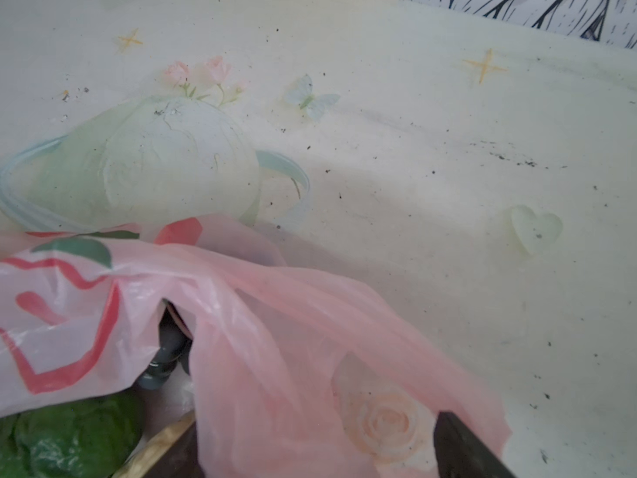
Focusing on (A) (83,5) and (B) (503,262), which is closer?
(B) (503,262)

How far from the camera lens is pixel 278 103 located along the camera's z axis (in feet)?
0.855

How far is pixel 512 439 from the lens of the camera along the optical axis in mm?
158

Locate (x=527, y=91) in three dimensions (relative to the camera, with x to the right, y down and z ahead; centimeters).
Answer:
(16.7, -10.9, 23.9)

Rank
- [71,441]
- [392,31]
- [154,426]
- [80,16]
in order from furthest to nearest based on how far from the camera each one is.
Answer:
[80,16] > [392,31] > [154,426] > [71,441]

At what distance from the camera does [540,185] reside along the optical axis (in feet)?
0.691

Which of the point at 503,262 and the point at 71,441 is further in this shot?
the point at 503,262

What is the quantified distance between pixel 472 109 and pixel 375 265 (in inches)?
5.71

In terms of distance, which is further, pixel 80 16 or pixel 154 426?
pixel 80 16

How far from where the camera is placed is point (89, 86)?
29.0 cm

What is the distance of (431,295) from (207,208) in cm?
17.6

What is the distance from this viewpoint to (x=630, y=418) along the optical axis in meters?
0.156

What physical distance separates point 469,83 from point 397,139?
7.7 cm

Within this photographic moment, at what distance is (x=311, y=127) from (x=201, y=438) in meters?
0.219

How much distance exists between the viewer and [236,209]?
22.9 cm

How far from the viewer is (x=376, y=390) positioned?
0.174 meters

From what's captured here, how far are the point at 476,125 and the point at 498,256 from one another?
101 mm

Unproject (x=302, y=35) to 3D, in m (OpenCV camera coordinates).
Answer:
(-0.014, -0.174, 0.285)

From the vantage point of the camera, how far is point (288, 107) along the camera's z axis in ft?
0.846

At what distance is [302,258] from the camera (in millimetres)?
210

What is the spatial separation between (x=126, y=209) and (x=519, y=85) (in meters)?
0.328

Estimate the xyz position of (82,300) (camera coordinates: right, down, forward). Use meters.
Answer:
(-0.080, 0.020, 0.101)

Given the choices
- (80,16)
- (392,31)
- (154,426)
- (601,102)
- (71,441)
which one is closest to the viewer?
(71,441)
